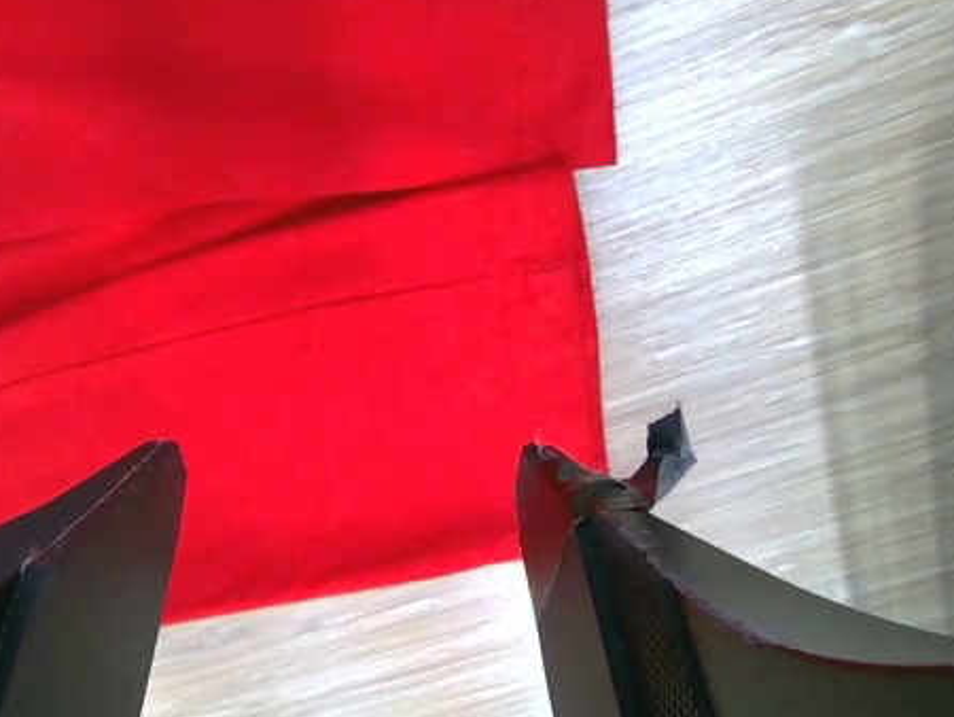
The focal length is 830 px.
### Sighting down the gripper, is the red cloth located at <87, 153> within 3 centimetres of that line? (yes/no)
No.

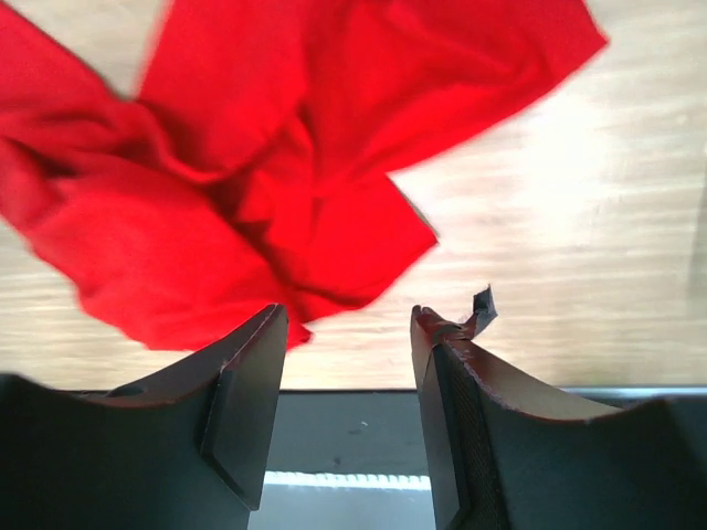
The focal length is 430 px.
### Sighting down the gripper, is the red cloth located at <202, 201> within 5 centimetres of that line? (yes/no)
No.

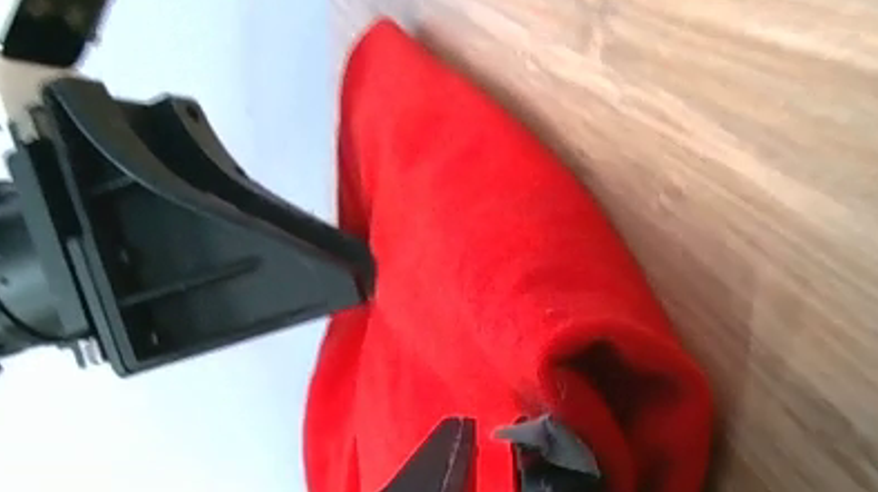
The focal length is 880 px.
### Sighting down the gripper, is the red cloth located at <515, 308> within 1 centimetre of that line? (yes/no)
No.

